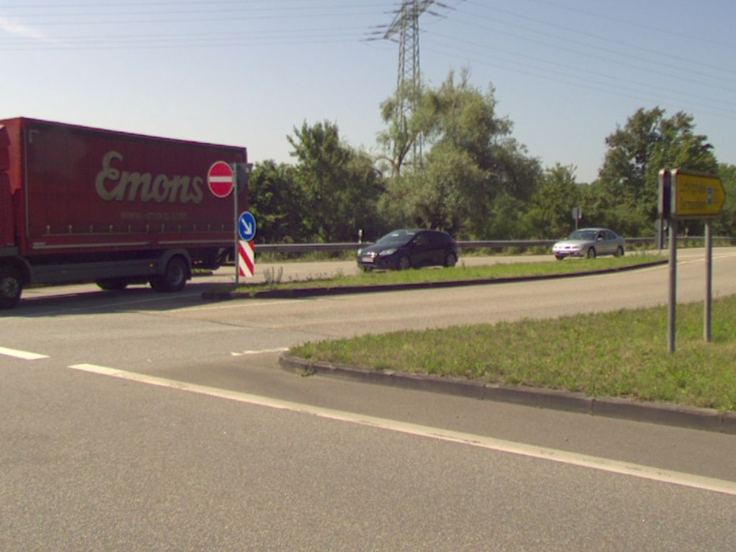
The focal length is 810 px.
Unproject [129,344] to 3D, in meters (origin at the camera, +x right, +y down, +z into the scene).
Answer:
(-3.07, 0.85, 10.39)

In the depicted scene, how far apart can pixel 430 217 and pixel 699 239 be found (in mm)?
22152

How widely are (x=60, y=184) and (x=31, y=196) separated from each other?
26.2 inches

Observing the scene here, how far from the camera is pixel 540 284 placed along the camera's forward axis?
20639 mm

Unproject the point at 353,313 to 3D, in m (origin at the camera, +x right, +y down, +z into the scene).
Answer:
(-0.25, 0.62, 14.06)

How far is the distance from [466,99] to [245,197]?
3840cm

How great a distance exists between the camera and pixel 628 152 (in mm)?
75167

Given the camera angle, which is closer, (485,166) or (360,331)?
(360,331)

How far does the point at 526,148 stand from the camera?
173ft

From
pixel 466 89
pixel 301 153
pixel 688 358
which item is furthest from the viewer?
pixel 466 89

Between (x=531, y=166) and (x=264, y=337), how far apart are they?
43.3 m

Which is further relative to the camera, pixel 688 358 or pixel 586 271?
pixel 586 271

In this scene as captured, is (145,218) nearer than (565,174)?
Yes

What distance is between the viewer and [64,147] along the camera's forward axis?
16279 millimetres

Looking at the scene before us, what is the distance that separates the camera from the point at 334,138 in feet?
155

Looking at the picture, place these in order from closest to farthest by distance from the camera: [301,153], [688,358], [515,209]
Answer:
[688,358] < [301,153] < [515,209]

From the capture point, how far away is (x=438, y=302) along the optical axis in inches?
621

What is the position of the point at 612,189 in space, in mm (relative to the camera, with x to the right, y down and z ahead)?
(22819, -7872, 75563)

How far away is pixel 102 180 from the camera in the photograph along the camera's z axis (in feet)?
56.3

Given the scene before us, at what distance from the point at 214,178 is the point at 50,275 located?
390cm

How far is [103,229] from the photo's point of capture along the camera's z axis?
56.4 feet

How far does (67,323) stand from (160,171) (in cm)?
663

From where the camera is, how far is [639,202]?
237 feet
